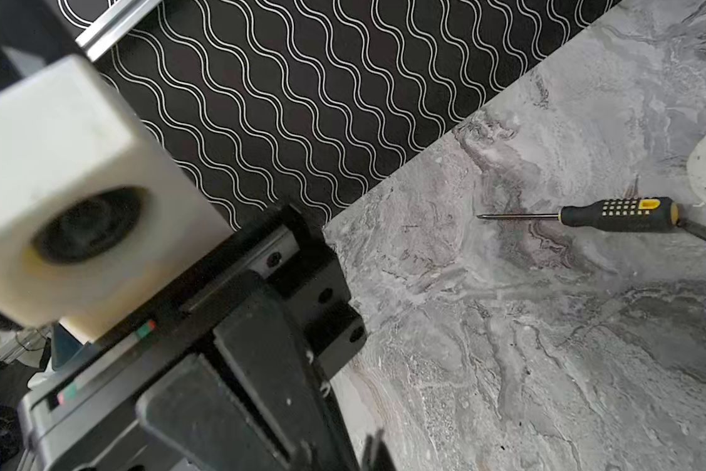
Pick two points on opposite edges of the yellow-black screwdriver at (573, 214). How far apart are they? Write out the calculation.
Actual size ≈ 18.7 cm
Edge pixels: (482, 214), (678, 214)
Size in pixels = 678 - 482 = 196 px
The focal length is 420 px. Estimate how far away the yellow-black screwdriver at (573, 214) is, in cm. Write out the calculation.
Distance = focal length · actual size / size in pixels = 420 · 18.7 / 196 = 40.1 cm
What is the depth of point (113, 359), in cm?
12.1
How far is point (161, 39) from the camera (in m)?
0.565
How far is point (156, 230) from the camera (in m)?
0.090
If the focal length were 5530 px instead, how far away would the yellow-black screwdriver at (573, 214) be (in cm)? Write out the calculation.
Distance = focal length · actual size / size in pixels = 5530 · 18.7 / 196 = 527.6 cm
